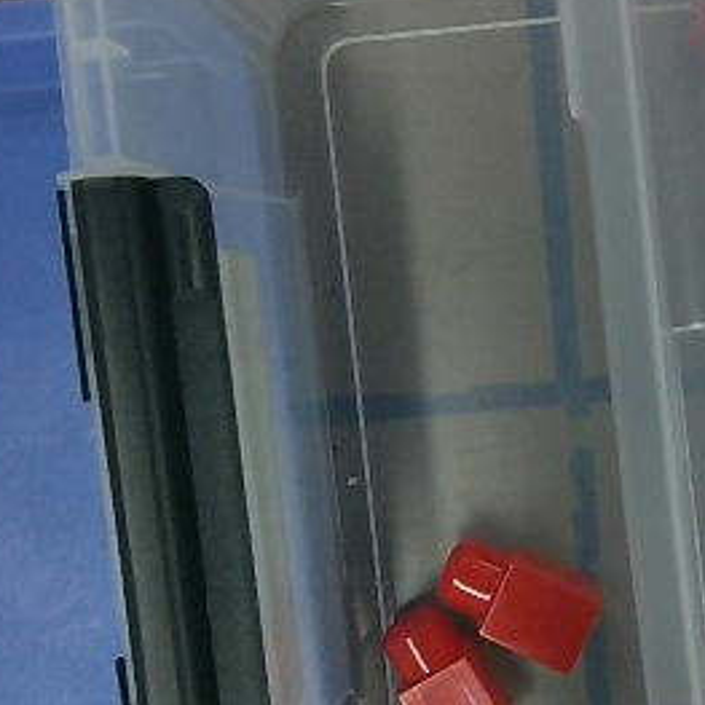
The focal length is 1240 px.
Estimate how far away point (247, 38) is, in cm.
43.2
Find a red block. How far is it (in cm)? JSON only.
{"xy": [537, 607], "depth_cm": 44.0}
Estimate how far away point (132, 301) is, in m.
0.298
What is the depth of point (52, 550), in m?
0.476
